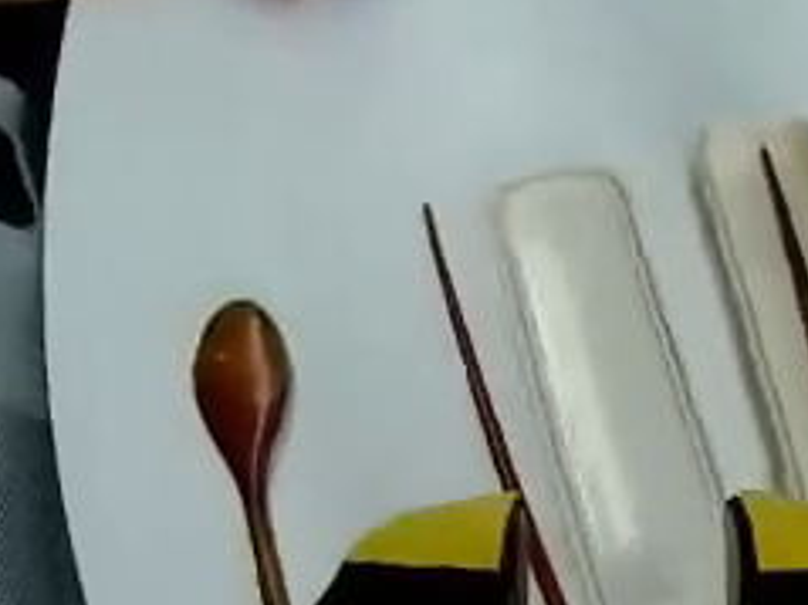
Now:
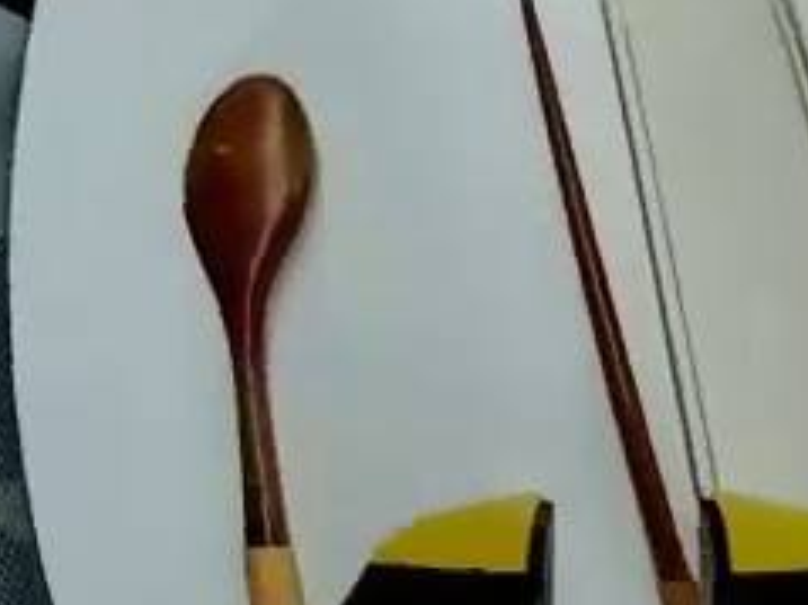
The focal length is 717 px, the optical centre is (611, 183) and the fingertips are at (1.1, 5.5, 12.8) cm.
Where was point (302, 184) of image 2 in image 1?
[282, 384]
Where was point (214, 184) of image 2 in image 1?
[217, 383]
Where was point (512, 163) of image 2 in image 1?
[431, 363]
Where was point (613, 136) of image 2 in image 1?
[503, 339]
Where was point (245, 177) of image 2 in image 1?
[239, 378]
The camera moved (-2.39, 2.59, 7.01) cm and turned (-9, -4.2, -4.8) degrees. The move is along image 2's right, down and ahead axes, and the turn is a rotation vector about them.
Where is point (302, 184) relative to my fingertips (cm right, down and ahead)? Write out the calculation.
Same point in image 1: (282, 384)
Lens distortion: too large to triangulate
Depth by eye ≈ 17.7 cm
Right of the camera ≈ -8.1 cm
Down from the camera ≈ 0.0 cm
Offset = (right, down, depth) − fingertips = (-8.1, 0.0, 17.7) − (1.1, 5.5, 12.8) = (-9.2, -5.5, 4.9) cm
If I closed now, would that point be between the fingertips? no
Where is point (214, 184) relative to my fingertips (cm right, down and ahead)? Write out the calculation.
Same point in image 1: (217, 383)
Lens distortion: too large to triangulate
Depth by eye ≈ 17.2 cm
Right of the camera ≈ -10.7 cm
Down from the camera ≈ 0.0 cm
Offset = (right, down, depth) − fingertips = (-10.7, 0.0, 17.2) − (1.1, 5.5, 12.8) = (-11.8, -5.5, 4.4) cm
If I closed now, would that point be between the fingertips? no
